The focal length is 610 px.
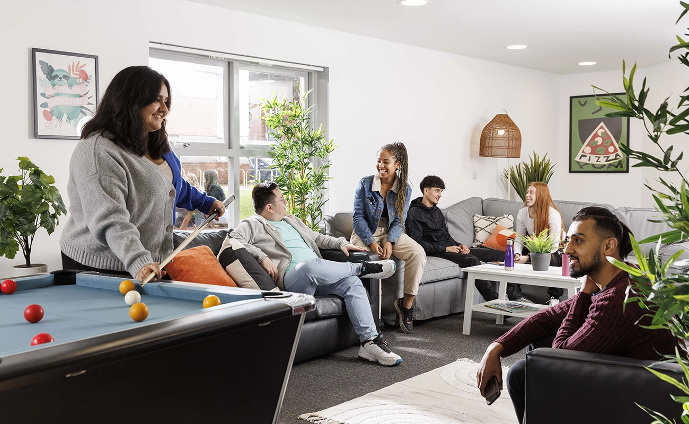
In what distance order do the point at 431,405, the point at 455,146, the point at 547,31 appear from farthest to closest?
the point at 455,146 > the point at 547,31 > the point at 431,405

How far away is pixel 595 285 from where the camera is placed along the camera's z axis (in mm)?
2008

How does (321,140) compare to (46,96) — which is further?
(321,140)

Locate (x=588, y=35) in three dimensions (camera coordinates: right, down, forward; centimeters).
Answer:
(226, -163, 568)

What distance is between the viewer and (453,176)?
6.75 metres

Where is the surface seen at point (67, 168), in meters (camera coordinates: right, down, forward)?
(-1.75, -0.28, 3.87)

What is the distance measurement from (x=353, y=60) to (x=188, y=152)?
182cm

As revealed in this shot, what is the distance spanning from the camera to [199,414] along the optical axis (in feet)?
5.22

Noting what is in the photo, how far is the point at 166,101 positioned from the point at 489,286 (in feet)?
11.5

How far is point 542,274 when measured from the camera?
419 centimetres

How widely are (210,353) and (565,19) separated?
4527mm

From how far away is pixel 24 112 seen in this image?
3.67m

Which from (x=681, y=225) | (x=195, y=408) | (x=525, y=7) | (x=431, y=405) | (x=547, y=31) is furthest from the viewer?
(x=547, y=31)

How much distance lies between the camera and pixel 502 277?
14.2 ft

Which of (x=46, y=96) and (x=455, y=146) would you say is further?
(x=455, y=146)

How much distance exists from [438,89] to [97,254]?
15.7 feet

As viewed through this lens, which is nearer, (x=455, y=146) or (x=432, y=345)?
(x=432, y=345)

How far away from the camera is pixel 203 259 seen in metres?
3.28

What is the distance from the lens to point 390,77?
5930 mm

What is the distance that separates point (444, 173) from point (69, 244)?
4.81 meters

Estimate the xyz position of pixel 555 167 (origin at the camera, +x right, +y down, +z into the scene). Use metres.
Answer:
(2.82, -0.59, 8.18)

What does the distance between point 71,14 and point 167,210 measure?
6.87 ft

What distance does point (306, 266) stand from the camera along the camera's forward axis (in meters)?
3.69
